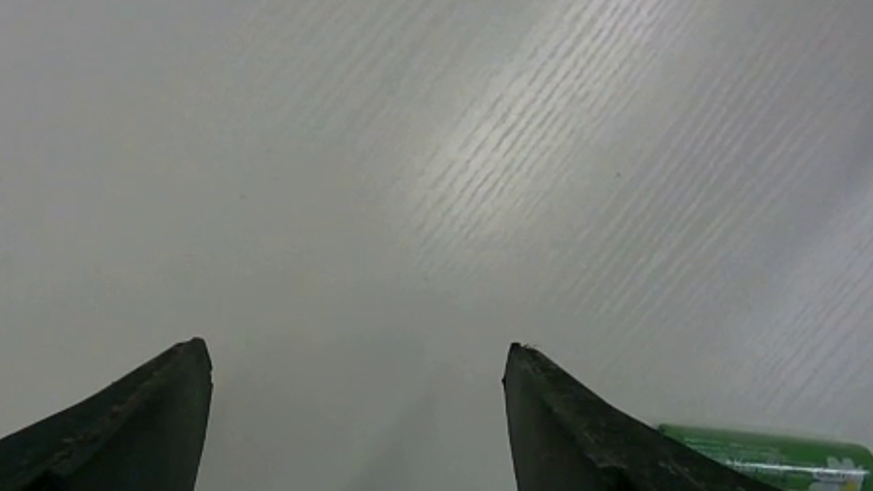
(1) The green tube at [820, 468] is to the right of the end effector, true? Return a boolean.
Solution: true
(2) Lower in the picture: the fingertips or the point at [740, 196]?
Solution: the fingertips
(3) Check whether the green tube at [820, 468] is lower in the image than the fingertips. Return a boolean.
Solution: true
